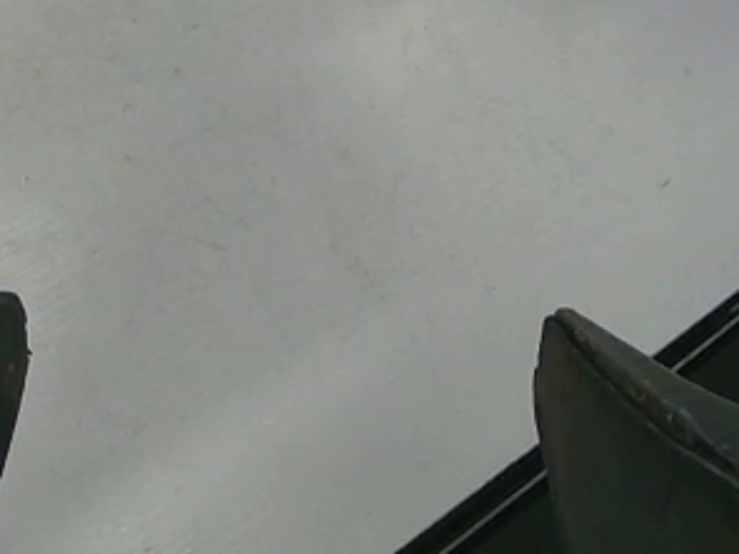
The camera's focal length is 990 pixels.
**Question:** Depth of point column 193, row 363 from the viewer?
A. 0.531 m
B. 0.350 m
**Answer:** B. 0.350 m

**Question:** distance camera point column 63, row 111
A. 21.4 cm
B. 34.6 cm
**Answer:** B. 34.6 cm

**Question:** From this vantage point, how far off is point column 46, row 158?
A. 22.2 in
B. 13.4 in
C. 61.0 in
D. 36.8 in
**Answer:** B. 13.4 in

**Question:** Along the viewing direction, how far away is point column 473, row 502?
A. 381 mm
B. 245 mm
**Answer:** A. 381 mm

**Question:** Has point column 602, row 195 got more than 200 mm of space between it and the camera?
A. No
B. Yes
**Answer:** B. Yes

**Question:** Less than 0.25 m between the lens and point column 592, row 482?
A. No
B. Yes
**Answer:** B. Yes

